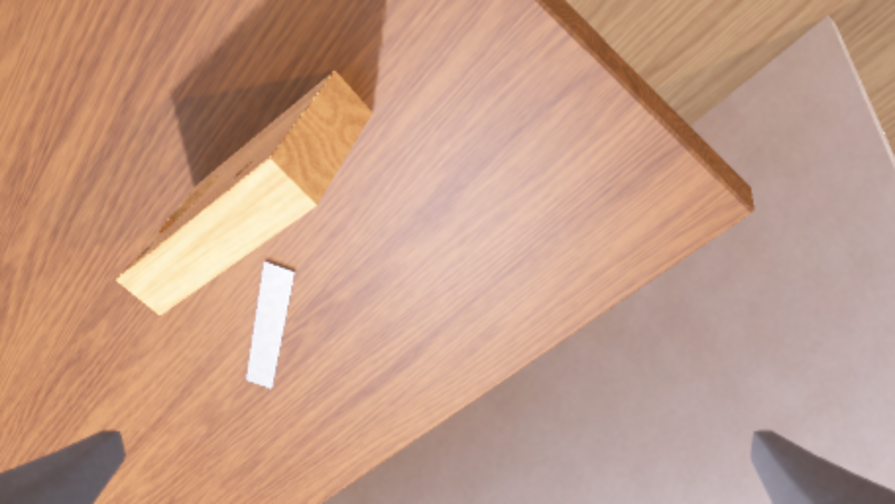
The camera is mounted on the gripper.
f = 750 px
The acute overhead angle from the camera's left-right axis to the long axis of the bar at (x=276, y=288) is 73 degrees.
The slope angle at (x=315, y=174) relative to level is 90 degrees.
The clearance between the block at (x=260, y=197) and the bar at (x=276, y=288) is 1.4 inches.
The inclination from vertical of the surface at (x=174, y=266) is 90 degrees.
